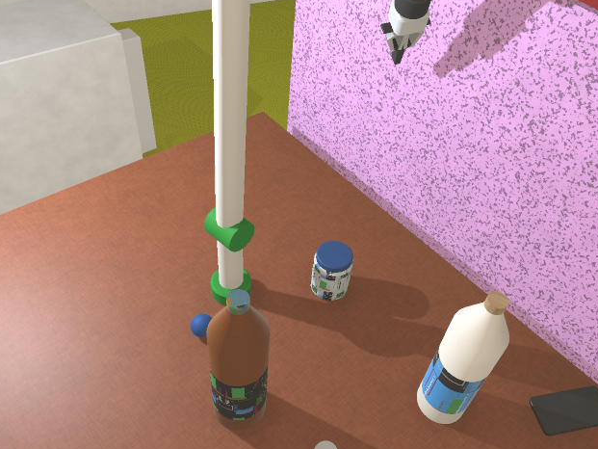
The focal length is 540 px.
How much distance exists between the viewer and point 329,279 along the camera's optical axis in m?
1.045

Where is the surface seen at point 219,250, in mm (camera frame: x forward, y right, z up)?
(992, -144, -48)

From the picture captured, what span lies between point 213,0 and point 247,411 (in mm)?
602

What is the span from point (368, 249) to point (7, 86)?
1.124 m

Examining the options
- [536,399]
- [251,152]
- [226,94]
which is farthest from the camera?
[251,152]

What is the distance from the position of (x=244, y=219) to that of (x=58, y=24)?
1137 millimetres

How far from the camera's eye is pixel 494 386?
989mm

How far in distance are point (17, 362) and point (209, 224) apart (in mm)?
404

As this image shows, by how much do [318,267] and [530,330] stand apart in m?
0.459

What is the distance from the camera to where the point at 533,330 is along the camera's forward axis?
1.218 meters

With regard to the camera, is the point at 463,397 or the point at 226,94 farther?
the point at 463,397

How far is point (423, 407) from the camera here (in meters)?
0.938

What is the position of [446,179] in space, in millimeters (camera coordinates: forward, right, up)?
(1231, 341, 104)

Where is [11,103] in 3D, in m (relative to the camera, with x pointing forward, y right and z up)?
(1.609, -0.819, 0.345)

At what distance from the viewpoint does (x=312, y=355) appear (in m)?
1.012

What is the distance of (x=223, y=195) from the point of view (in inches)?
34.75

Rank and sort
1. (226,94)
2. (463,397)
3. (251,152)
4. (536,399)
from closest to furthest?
1. (226,94)
2. (463,397)
3. (536,399)
4. (251,152)

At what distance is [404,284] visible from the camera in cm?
114.0

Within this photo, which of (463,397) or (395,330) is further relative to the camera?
(395,330)

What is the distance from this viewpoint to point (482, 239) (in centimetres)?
122.2

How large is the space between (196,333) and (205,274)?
158 millimetres

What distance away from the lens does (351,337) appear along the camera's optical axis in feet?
3.422

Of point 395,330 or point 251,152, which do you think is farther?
point 251,152
